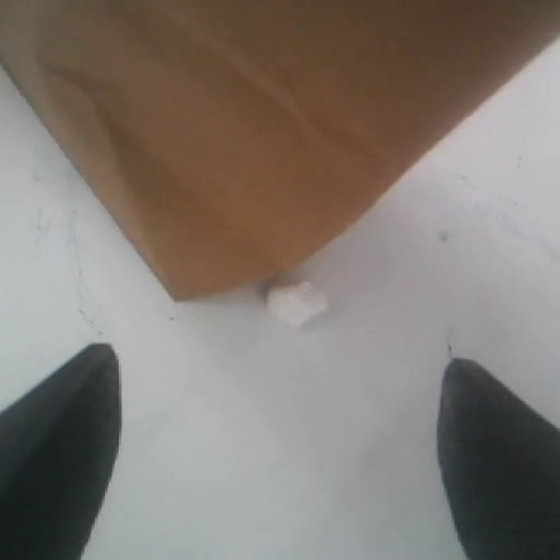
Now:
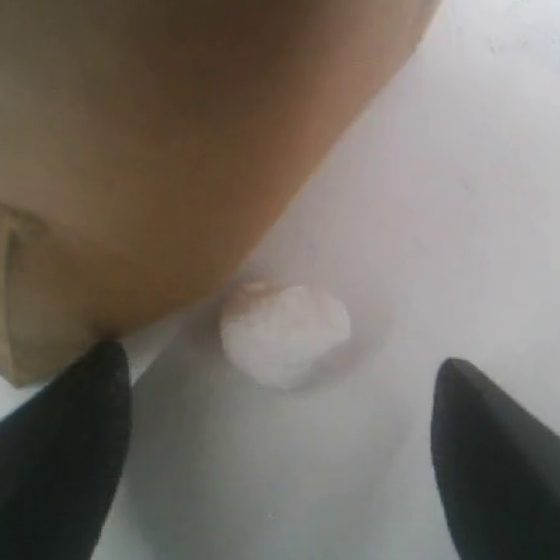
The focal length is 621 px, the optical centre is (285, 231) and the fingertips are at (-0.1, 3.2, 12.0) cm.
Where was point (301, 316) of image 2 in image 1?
[308, 296]
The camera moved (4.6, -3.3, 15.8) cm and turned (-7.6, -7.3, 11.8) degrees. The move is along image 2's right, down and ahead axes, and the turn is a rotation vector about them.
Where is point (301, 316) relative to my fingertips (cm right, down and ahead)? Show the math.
Same point in image 1: (308, 296)
Lens distortion: small
With the camera's turn undone = (308, 296) rotated by (7.6, 7.3, -11.8) degrees = (392, 200)
Shift in y = 200 - 316 = -116 px
Pixels from centre = 200 - 231 = -31 px
Depth = (focal length * move down - pixels from centre * move ahead) / shift = (621 * (-3.3) - (-31) * 15.8) / (-116) = (-2049.3 - (-489.8)) / (-116) = -1559.5 / (-116) = 13.4 cm
Right of the camera = (x - centre x) * depth / focal length = (301 - 285) * 13.4 / 621 = 0.3 cm
Down from the camera = (y - centre y) * depth / focal length = (316 - 231) * 13.4 / 621 = 1.8 cm
From the fingertips = (right, down, depth) - fingertips = (0.3, 1.8, 13.4) - (-0.1, 3.2, 12.0) = (0.4, -1.4, 1.4) cm
Between the fingers? no
